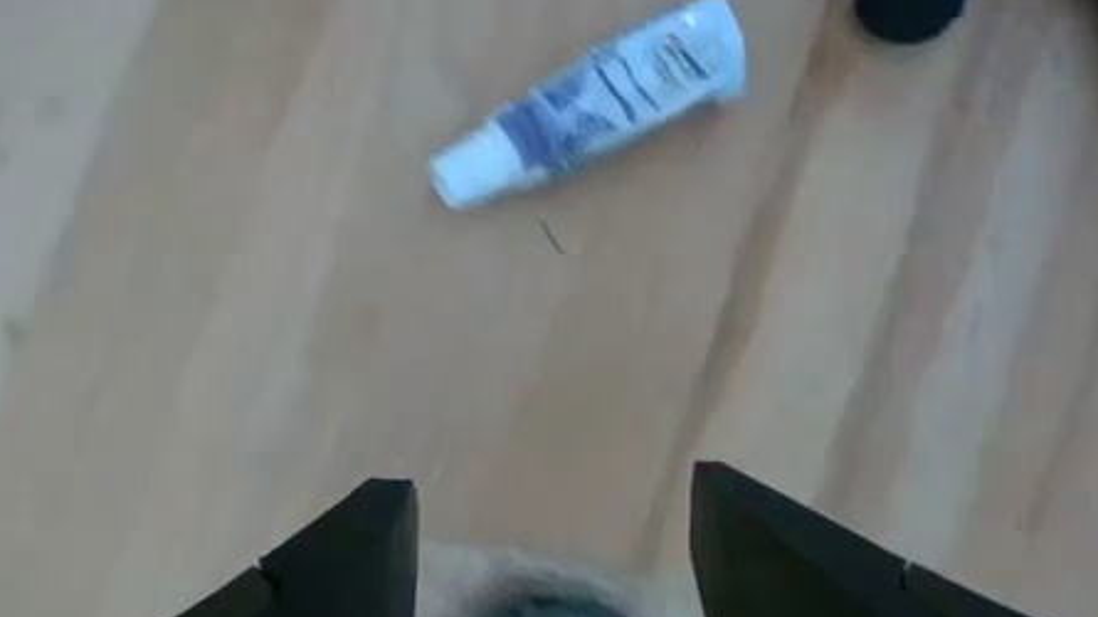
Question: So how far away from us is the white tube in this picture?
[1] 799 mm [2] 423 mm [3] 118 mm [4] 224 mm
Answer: 4

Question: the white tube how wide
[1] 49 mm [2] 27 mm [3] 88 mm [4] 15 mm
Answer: 2

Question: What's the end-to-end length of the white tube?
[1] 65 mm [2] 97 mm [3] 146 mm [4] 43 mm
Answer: 2

